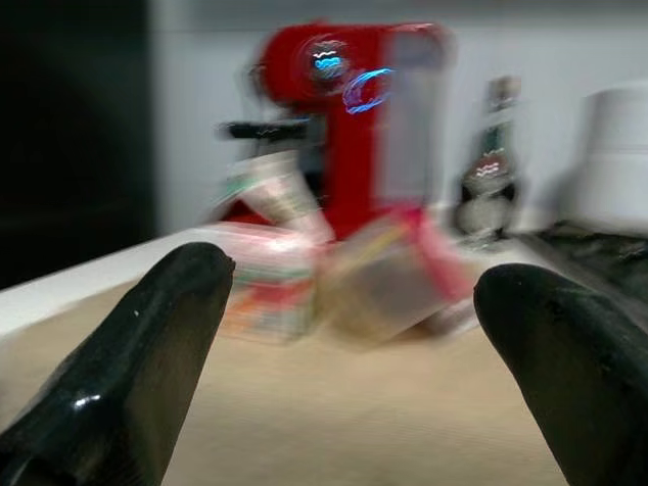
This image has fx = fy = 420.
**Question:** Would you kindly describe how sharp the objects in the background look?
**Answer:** They are quite blurry, with smeared edges that suggest camera motion.

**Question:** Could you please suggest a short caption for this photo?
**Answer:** Gripper facing a cluttered kitchen counter

**Question:** Is it the red coffee machine seen at (345, 120) or the point at (589, 320) that's closer to the camera?
**Answer:** the point at (589, 320)

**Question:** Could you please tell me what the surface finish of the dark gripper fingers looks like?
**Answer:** Smooth and glossy black

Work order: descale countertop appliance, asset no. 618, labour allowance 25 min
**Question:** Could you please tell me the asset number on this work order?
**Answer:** 618

**Question:** What's the 3D distance the point at (412, 240) to the red coffee machine seen at (345, 120), in m?
**Answer:** about 0.304 metres

**Question:** Find which of the point at (418, 57) and the point at (257, 258) lies farther from the camera.
**Answer:** the point at (418, 57)

